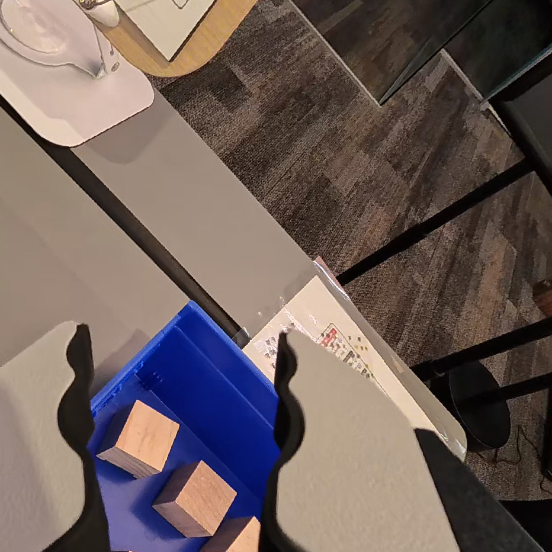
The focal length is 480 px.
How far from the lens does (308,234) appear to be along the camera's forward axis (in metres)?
1.894

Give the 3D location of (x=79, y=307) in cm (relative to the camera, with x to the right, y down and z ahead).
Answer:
(-16.3, 2.8, 36.9)

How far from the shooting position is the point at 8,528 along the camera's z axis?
0.189ft

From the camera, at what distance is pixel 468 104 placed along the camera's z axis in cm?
366.8

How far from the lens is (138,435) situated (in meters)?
0.306

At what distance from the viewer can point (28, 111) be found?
0.424 meters

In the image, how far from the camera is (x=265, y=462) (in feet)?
1.184

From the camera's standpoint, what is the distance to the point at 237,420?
1.150 feet

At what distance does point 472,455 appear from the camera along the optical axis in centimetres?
191.7

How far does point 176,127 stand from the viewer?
0.550m

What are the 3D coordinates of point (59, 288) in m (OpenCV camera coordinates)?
(-0.177, 0.012, 0.365)
